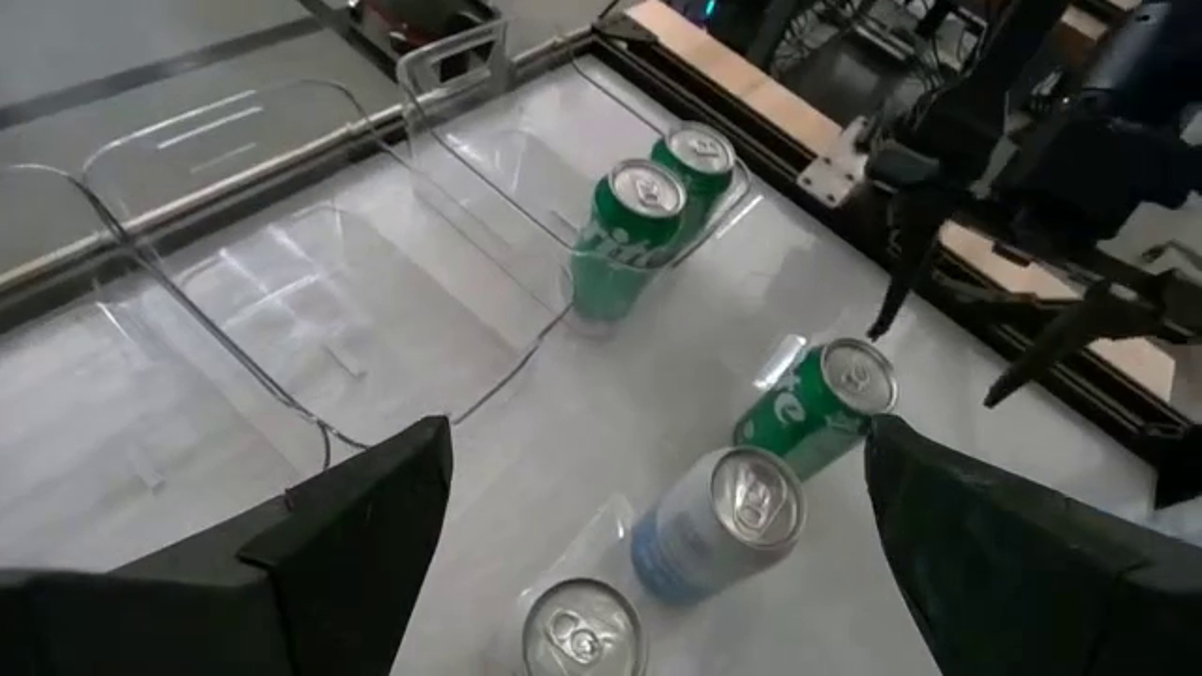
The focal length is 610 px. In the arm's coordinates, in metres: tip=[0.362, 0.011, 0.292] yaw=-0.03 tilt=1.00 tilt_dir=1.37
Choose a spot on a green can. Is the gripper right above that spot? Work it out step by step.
Green can: pixel (802, 423)
Going straight down, the gripper lands at: (522, 634)
Gap right in the picture ≈ 0.173 m
Gap up in the picture ≈ 0.137 m
Picture right, in the arm's axes = (cos(yaw), sin(yaw)) = (cos(-0.03), sin(-0.03)) = (1.000, -0.030)
Picture up, in the arm's axes = (-sin(yaw), cos(yaw)) = (0.030, 1.000)
Move = gap right * picture right + gap up * picture up = 0.173 * (1.000, -0.030) + 0.137 * (0.030, 1.000) = (0.177, 0.132) m
Target = tip + move = (0.362, 0.011) + (0.177, 0.132) = (0.539, 0.143) m
Length of the move = sqrt(0.177^2 + 0.132^2) = 0.221 m
Lined up (within 0.02 m)? 0.221 >= 0.02, so no
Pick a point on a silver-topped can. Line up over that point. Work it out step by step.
Silver-topped can: pixel (720, 528)
Going straight down, the gripper lands at: (522, 634)
Gap right in the picture ≈ 0.094 m
Gap up in the picture ≈ 0.053 m
Picture right, in the arm's axes = (cos(yaw), sin(yaw)) = (cos(-0.03), sin(-0.03)) = (1.000, -0.030)
Picture up, in the arm's axes = (-sin(yaw), cos(yaw)) = (0.030, 1.000)
Move = gap right * picture right + gap up * picture up = 0.094 * (1.000, -0.030) + 0.053 * (0.030, 1.000) = (0.096, 0.050) m
Target = tip + move = (0.362, 0.011) + (0.096, 0.050) = (0.458, 0.061) m
Length of the move = sqrt(0.096^2 + 0.050^2) = 0.108 m
Lined up before the move (within 0.02 m)? 0.108 >= 0.02, so no
